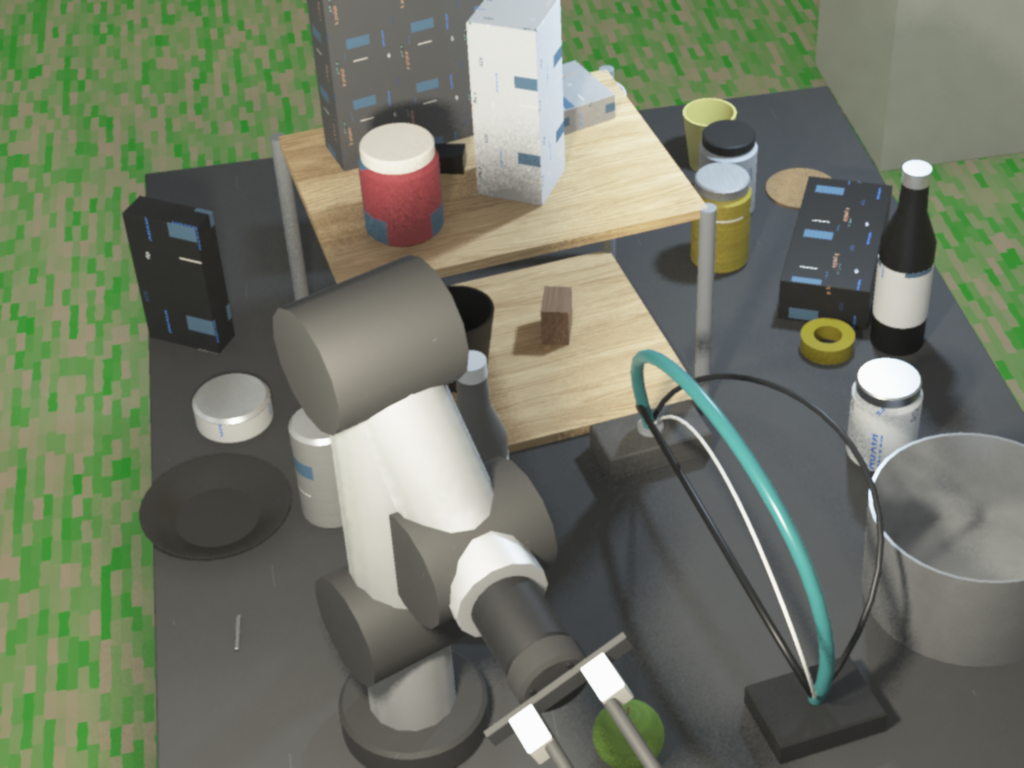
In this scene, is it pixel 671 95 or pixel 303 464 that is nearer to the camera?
pixel 303 464

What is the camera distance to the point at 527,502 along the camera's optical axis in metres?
1.414

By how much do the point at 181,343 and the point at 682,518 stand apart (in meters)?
0.640

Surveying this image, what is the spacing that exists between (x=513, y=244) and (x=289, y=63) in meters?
2.726

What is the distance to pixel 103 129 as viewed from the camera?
13.599 ft

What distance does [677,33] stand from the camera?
14.336 ft

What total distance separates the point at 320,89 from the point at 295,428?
1.182ft

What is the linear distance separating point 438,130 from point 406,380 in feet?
2.068

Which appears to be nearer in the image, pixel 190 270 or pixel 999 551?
pixel 999 551

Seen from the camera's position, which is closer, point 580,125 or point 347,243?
point 347,243

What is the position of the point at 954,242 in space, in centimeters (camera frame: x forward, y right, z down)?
(365.7, 90.9, -29.1)

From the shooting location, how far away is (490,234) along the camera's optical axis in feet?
5.787

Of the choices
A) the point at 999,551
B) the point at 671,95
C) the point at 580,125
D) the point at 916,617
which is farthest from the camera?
the point at 671,95

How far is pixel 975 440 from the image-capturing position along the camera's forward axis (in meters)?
1.726

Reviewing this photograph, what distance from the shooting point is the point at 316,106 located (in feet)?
13.719

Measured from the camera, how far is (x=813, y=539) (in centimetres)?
178.4

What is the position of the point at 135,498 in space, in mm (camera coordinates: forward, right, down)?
(3178, -672, 204)

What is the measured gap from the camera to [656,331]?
2033 mm

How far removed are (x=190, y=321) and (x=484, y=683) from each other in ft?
2.104

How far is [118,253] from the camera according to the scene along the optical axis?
376.0 cm

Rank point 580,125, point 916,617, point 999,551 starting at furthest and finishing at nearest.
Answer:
point 580,125, point 999,551, point 916,617

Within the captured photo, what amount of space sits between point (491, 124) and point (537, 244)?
0.128 m

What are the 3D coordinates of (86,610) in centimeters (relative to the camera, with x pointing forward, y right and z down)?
(297.4, -71.1, 37.9)
